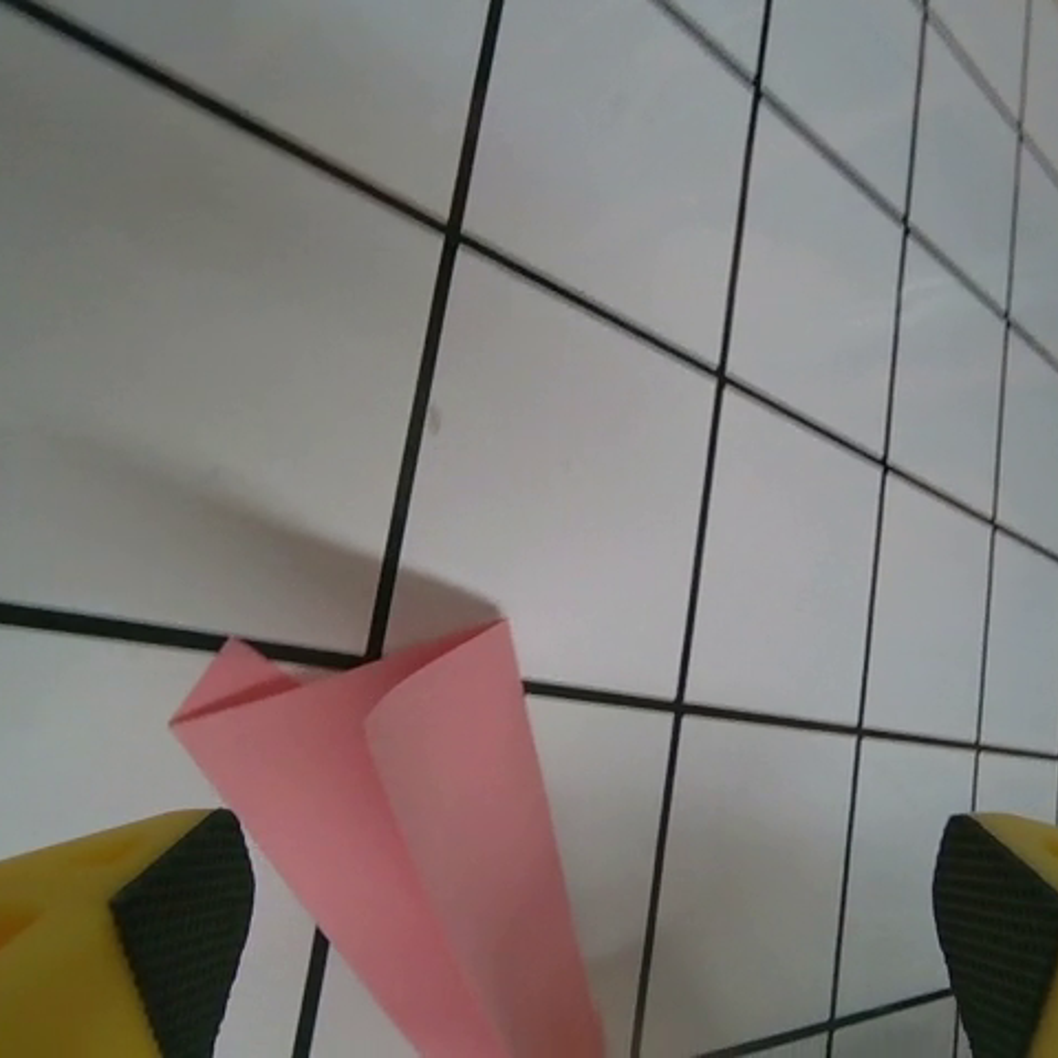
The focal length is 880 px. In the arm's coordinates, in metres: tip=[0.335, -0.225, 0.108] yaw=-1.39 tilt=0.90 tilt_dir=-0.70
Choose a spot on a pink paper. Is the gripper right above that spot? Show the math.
Pink paper: pixel (380, 781)
Spot straight below the gripper: (230, 737)
Gap right in the picture ≈ 0.031 m
Gap up in the picture ≈ -0.013 m
Picture right, in the arm's axes = (cos(yaw), sin(yaw)) = (cos(-1.39), sin(-1.39)) = (0.180, -0.984)
Picture up, in the arm's axes = (-sin(yaw), cos(yaw)) = (0.984, 0.180)
Move = gap right × picture right + gap up × picture up = 0.031 × (0.180, -0.984) + (-0.013) × (0.984, 0.180) = (-0.007, -0.033) m
Goal = tip + move = (0.335, -0.225) + (-0.007, -0.033) = (0.328, -0.258) m
Distance to move = √((-0.007)² + (-0.033)²) = 0.034 m
Lined up (within 0.02 m)? 0.034 ≥ 0.02, so no
